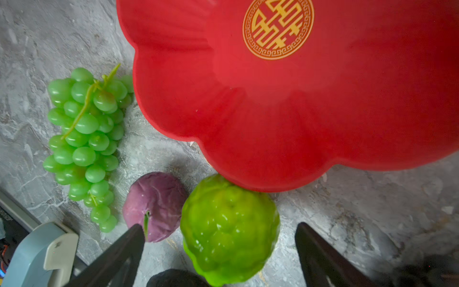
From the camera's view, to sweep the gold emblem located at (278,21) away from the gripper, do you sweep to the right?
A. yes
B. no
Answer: A.
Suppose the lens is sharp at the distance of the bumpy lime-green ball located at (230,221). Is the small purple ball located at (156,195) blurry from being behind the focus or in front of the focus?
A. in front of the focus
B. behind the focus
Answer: B.
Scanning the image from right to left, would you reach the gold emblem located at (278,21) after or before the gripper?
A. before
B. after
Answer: A.
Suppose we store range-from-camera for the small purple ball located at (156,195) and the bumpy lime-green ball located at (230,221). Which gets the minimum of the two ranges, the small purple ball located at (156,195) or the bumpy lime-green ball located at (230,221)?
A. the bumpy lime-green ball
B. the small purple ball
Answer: A.
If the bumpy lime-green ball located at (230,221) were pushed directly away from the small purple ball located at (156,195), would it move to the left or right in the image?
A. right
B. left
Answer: A.
